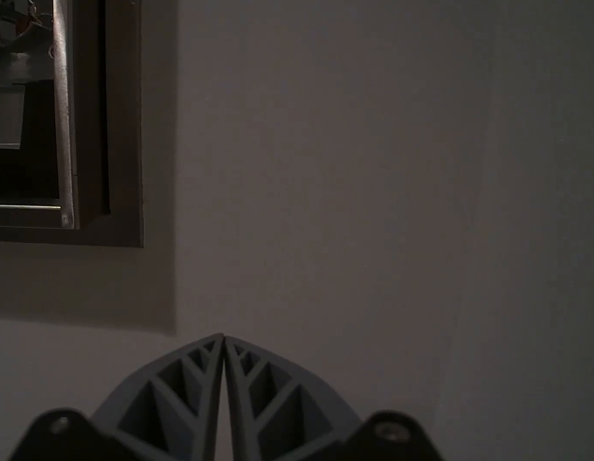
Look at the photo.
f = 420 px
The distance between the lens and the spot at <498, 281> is 13.2 in.
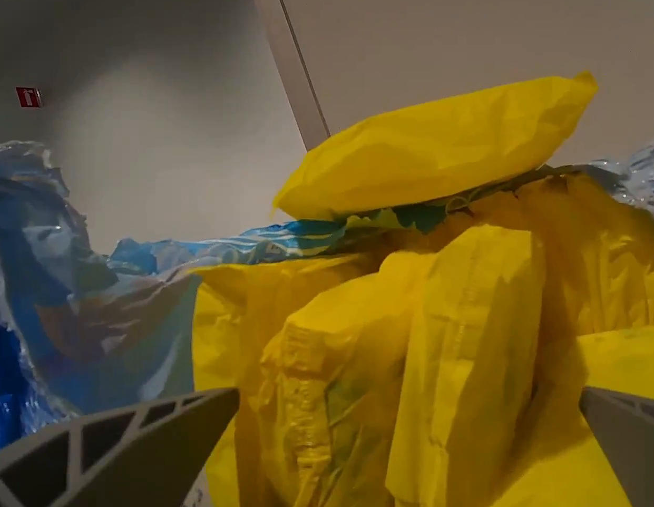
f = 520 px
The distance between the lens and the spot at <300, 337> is 4.1 in.
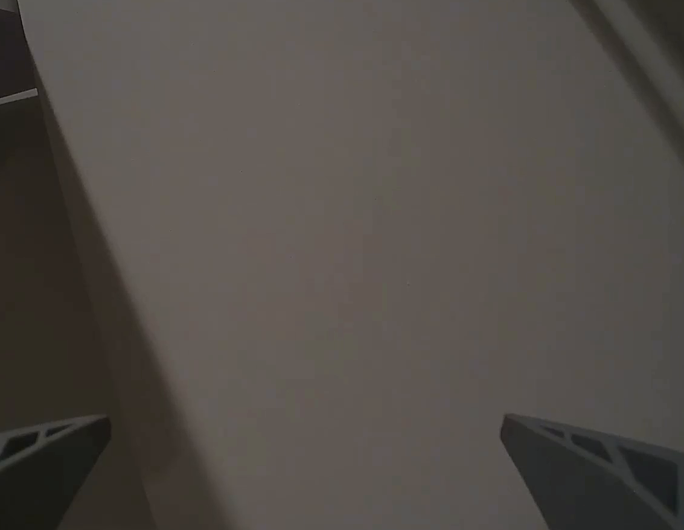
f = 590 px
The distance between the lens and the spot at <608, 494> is 3.2 in.
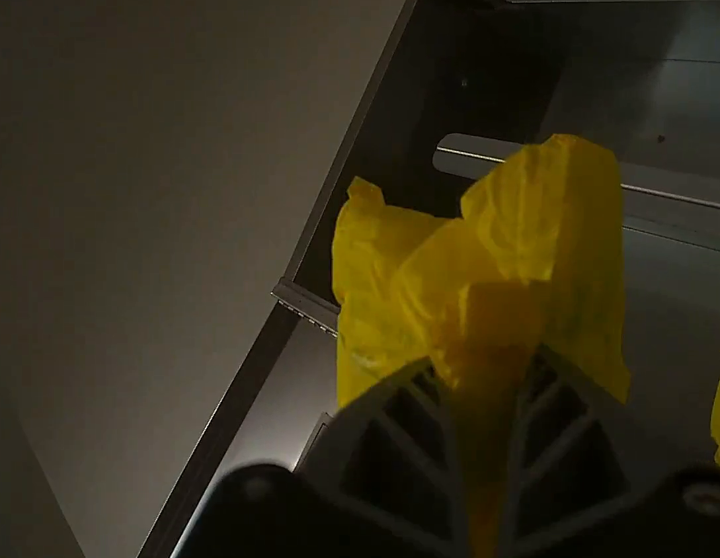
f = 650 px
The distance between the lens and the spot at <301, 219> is 20.8 in.
